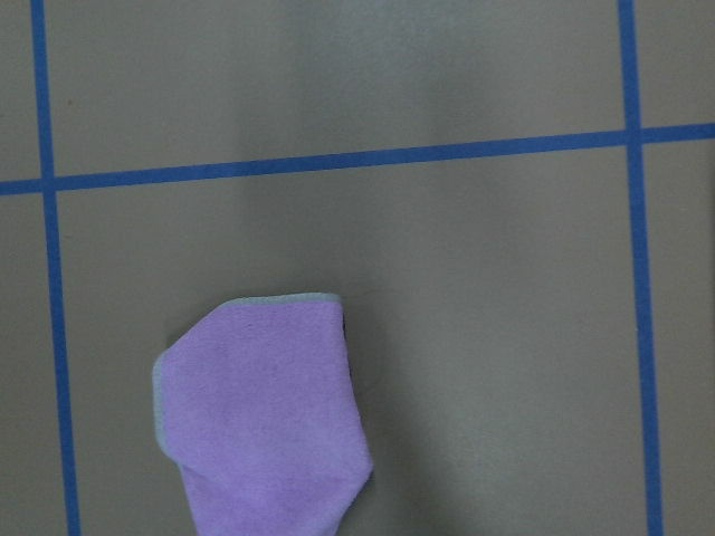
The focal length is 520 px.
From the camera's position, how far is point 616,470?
33.9 cm

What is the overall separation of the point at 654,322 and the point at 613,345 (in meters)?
0.029

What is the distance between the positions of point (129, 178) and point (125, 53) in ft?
0.287

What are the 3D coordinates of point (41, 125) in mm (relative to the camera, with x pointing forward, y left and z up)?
(368, 226, 101)

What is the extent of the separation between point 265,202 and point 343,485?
19.2 centimetres

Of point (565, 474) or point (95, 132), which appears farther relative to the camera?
point (95, 132)

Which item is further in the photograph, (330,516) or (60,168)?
(60,168)

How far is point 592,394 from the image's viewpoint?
1.112ft

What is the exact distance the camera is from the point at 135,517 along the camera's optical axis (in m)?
0.371

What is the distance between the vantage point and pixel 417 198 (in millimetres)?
346

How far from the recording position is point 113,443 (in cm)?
37.0

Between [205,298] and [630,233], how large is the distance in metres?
0.288

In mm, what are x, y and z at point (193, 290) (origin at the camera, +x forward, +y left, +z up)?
(362, 116, -17)

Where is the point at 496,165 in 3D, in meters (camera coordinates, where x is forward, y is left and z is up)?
(0.340, -0.091, 0.066)

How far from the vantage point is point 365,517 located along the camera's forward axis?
35.6cm

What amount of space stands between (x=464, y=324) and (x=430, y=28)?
19.8cm

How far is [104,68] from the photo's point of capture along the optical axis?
1.190ft

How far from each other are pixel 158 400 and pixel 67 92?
0.226 m

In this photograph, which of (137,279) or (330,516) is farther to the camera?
(137,279)

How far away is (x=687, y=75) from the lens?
32.8 cm

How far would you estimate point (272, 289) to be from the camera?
1.171 feet
